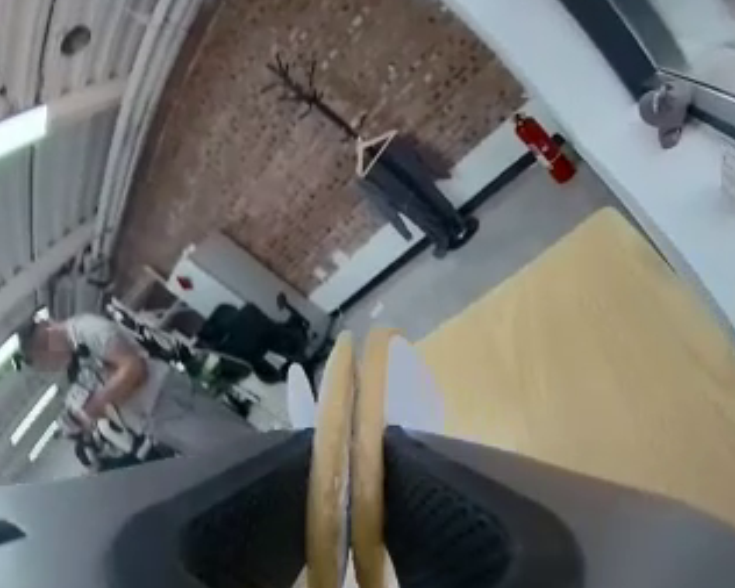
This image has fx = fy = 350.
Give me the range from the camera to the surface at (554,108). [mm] Its depth is about 1068 mm.
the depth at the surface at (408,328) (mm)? Maybe 2321 mm.
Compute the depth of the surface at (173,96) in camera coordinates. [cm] It's roughly 246.7 cm from the lens.
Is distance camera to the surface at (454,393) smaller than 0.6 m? Yep
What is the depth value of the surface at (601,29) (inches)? Around 33.2 in.
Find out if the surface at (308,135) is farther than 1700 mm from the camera Yep
